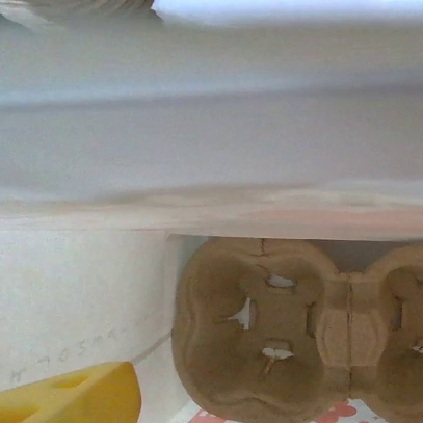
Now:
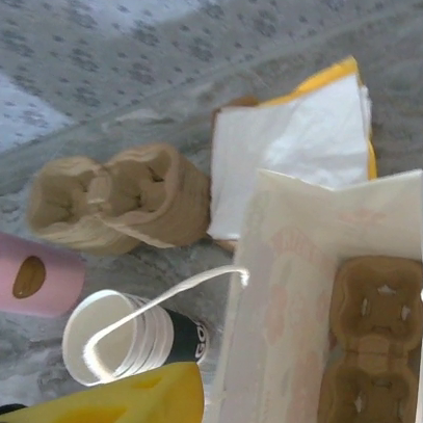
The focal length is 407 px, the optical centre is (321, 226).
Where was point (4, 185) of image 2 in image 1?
out of view
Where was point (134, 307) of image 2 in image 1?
out of view
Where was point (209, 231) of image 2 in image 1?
[157, 5]
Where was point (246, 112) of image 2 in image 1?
out of view
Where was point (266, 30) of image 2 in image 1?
out of view
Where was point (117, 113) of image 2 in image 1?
out of view
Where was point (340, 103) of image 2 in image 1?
out of view
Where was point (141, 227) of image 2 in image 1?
out of view
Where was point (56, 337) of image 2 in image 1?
out of view
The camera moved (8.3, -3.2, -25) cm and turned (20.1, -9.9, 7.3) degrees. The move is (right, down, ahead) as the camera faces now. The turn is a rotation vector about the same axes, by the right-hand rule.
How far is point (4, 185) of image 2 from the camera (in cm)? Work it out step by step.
Match in image 1: out of view, so can't triangulate
Depth by eye ≈ 76.0 cm
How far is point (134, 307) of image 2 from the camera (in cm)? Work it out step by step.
Match in image 1: out of view, so can't triangulate
Depth by eye ≈ 39.8 cm
